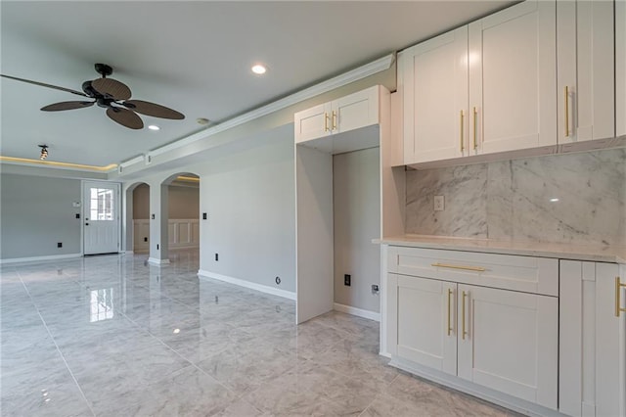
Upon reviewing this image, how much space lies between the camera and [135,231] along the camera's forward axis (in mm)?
9375

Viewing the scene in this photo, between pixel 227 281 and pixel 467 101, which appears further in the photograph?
pixel 227 281

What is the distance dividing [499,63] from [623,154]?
920 mm

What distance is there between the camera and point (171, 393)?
1834 millimetres

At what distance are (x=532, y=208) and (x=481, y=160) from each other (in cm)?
48

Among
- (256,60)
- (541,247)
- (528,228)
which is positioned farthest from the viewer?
(256,60)

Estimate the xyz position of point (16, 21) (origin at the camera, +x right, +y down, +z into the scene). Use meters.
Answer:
(-2.02, -1.28, 1.95)

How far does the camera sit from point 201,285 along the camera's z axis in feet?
15.6

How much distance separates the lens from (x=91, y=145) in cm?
534

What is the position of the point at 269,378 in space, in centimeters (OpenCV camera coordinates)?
(-31, 119, 200)

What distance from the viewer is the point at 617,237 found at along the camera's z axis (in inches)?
68.2

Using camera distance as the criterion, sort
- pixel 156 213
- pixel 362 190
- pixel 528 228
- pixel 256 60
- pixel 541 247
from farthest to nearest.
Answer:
pixel 156 213
pixel 362 190
pixel 256 60
pixel 528 228
pixel 541 247

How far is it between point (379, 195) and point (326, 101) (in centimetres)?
111

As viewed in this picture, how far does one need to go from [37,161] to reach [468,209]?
9.23 metres

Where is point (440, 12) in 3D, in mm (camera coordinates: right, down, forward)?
(852, -1310, 1905)

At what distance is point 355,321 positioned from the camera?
9.97ft

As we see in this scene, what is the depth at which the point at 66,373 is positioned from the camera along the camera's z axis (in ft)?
6.84

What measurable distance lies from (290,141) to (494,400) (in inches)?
130

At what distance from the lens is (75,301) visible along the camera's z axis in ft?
12.7

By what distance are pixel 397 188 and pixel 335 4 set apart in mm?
1440

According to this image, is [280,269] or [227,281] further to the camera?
[227,281]

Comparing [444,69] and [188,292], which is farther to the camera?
[188,292]

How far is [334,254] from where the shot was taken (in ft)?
11.1
